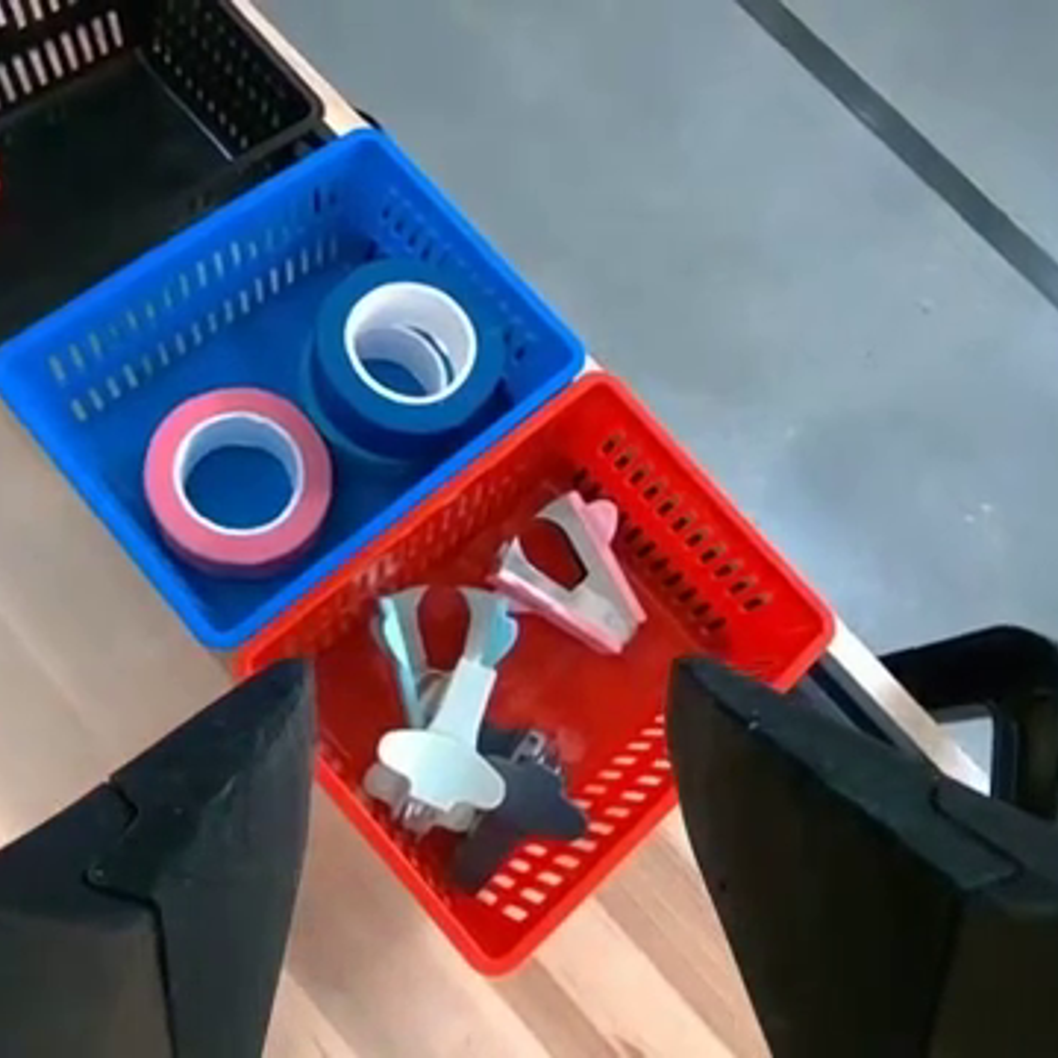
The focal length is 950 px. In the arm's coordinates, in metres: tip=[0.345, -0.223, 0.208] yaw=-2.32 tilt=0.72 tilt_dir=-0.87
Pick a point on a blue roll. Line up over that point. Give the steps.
Blue roll: pixel (398, 351)
Spot straight below the gripper: (382, 811)
Gap right in the image ≈ 0.003 m
Gap up in the image ≈ 0.154 m
Image right, in the arm's axes = (cos(yaw), sin(yaw)) = (cos(-2.32), sin(-2.32)) = (-0.681, -0.732)
Image up, in the arm's axes = (-sin(yaw), cos(yaw)) = (0.732, -0.681)
Move = gap right × image right + gap up × image up = 0.003 × (-0.681, -0.732) + 0.154 × (0.732, -0.681) = (0.111, -0.107) m
Goal = tip + move = (0.345, -0.223) + (0.111, -0.107) = (0.456, -0.330) m
Distance to move = √(0.111² + (-0.107)²) = 0.154 m
Lined up before the move (within 0.02 m)? 0.154 ≥ 0.02, so no
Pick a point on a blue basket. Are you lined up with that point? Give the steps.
Blue basket: pixel (92, 371)
Spot straight below the gripper: (382, 811)
Gap right in the image ≈ -0.098 m
Gap up in the image ≈ 0.136 m
Image right, in the arm's axes = (cos(yaw), sin(yaw)) = (cos(-2.32), sin(-2.32)) = (-0.681, -0.732)
Image up, in the arm's axes = (-sin(yaw), cos(yaw)) = (0.732, -0.681)
Move = gap right × image right + gap up × image up = -0.098 × (-0.681, -0.732) + 0.136 × (0.732, -0.681) = (0.166, -0.021) m
Goal = tip + move = (0.345, -0.223) + (0.166, -0.021) = (0.511, -0.244) m
Distance to move = √(0.166² + (-0.021)²) = 0.167 m
Lined up (within 0.02 m)? 0.167 ≥ 0.02, so no
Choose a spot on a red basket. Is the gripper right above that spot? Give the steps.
Red basket: pixel (706, 574)
Spot straight below the gripper: (382, 811)
Gap right in the image ≈ 0.108 m
Gap up in the image ≈ 0.078 m
Image right, in the arm's axes = (cos(yaw), sin(yaw)) = (cos(-2.32), sin(-2.32)) = (-0.681, -0.732)
Image up, in the arm's axes = (-sin(yaw), cos(yaw)) = (0.732, -0.681)
Move = gap right × image right + gap up × image up = 0.108 × (-0.681, -0.732) + 0.078 × (0.732, -0.681) = (-0.016, -0.132) m
Goal = tip + move = (0.345, -0.223) + (-0.016, -0.132) = (0.329, -0.355) m
Distance to move = √((-0.016)² + (-0.132)²) = 0.133 m
Lined up (within 0.02 m)? 0.133 ≥ 0.02, so no
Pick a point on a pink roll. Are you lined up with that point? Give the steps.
Pink roll: pixel (239, 480)
Spot straight below the gripper: (382, 811)
Gap right in the image ≈ -0.050 m
Gap up in the image ≈ 0.111 m
Image right, in the arm's axes = (cos(yaw), sin(yaw)) = (cos(-2.32), sin(-2.32)) = (-0.681, -0.732)
Image up, in the arm's axes = (-sin(yaw), cos(yaw)) = (0.732, -0.681)
Move = gap right × image right + gap up × image up = -0.050 × (-0.681, -0.732) + 0.111 × (0.732, -0.681) = (0.115, -0.039) m
Goal = tip + move = (0.345, -0.223) + (0.115, -0.039) = (0.460, -0.262) m
Distance to move = √(0.115² + (-0.039)²) = 0.121 m
Lined up (within 0.02 m)? 0.121 ≥ 0.02, so no
